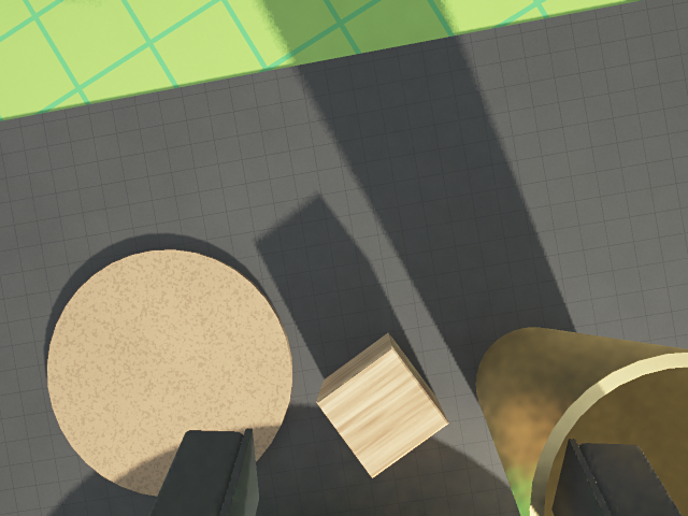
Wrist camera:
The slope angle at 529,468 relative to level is 85°.
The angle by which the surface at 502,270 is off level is 0°.
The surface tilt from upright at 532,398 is 5°.
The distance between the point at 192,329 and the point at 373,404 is 8 cm.
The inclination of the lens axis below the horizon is 87°.
